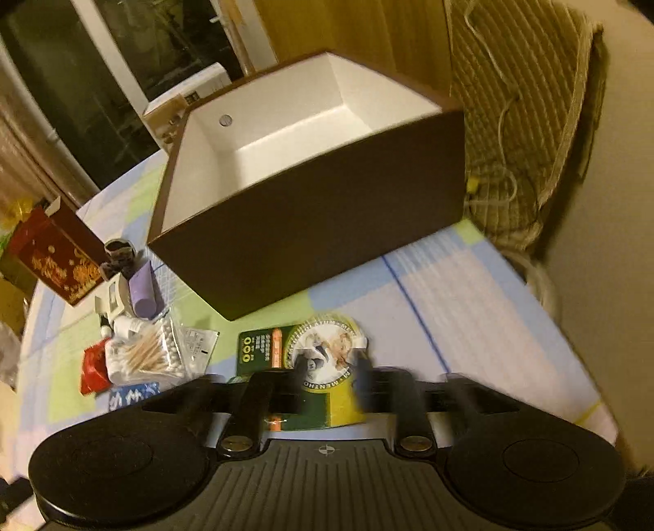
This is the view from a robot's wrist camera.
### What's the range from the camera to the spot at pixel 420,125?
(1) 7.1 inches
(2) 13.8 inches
1

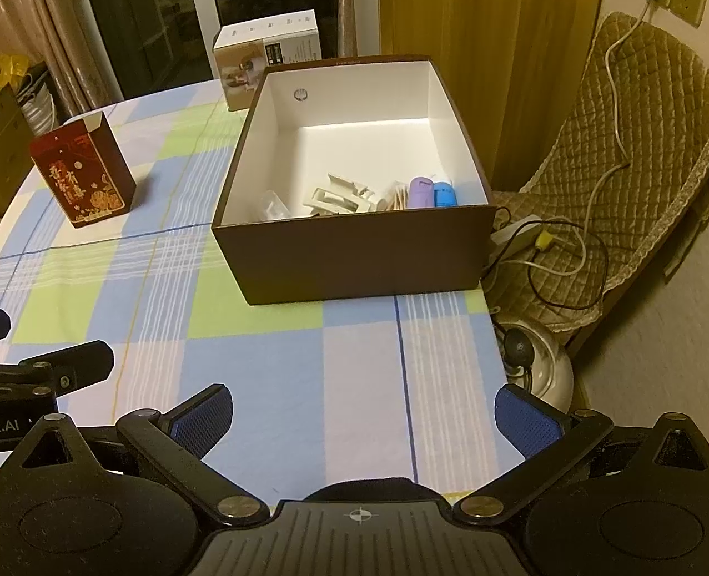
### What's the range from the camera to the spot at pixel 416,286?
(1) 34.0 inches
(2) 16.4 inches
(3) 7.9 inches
2

